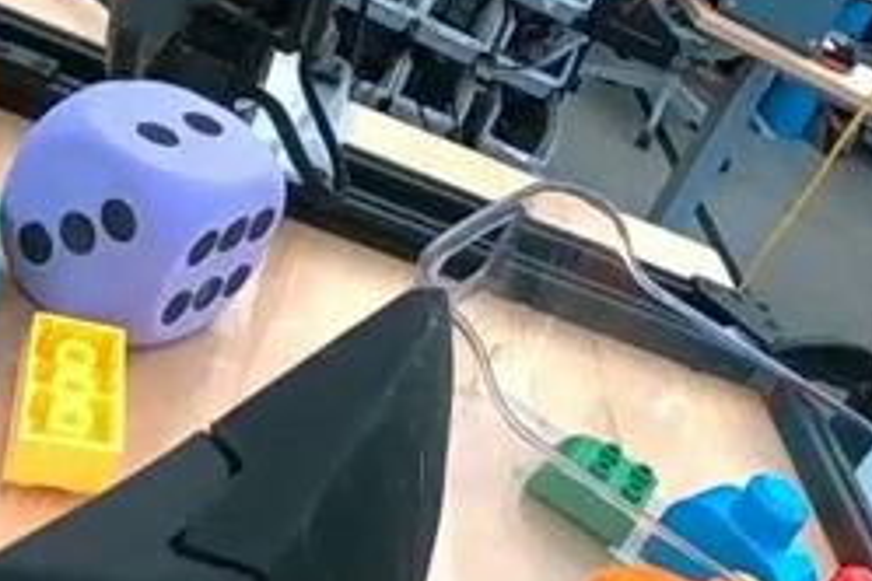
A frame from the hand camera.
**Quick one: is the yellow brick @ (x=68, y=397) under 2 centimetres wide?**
No

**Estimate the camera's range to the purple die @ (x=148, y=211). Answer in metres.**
Around 0.41 metres.

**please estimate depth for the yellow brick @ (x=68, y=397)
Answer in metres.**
0.37 metres, roughly.

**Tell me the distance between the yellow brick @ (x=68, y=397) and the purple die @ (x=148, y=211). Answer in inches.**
They're about 3 inches apart.

